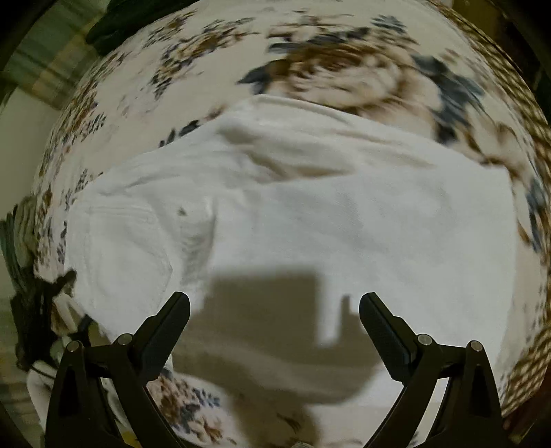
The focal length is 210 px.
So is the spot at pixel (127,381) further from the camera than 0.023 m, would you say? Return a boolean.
True
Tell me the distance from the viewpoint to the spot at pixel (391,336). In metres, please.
0.068
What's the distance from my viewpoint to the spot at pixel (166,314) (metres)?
0.081
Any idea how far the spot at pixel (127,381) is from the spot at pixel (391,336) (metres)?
0.095
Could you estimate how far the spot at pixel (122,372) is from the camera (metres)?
0.044
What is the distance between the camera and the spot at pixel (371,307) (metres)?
0.088
